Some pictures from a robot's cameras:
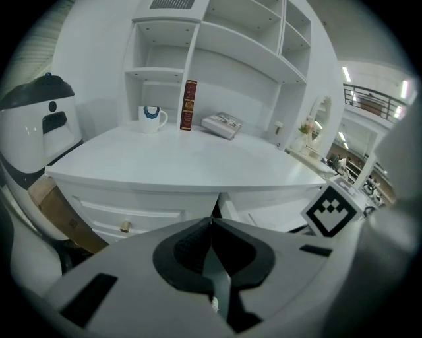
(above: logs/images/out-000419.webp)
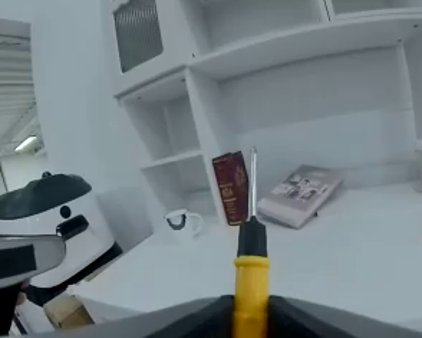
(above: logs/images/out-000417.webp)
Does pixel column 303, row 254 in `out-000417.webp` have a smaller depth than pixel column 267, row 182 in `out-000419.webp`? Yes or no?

no

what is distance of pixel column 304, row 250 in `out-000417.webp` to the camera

42.9 cm

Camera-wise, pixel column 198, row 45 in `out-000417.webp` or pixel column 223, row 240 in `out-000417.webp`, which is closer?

pixel column 223, row 240 in `out-000417.webp`

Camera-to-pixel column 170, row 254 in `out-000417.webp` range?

60.1 cm

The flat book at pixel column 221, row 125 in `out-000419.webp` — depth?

46.2 cm

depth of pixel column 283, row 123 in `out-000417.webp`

77.7 cm

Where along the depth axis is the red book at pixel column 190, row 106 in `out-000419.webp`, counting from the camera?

39.9 cm

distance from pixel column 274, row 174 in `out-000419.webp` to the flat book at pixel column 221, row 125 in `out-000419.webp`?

33.6 cm

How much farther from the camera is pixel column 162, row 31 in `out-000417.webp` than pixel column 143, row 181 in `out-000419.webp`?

49.0 cm

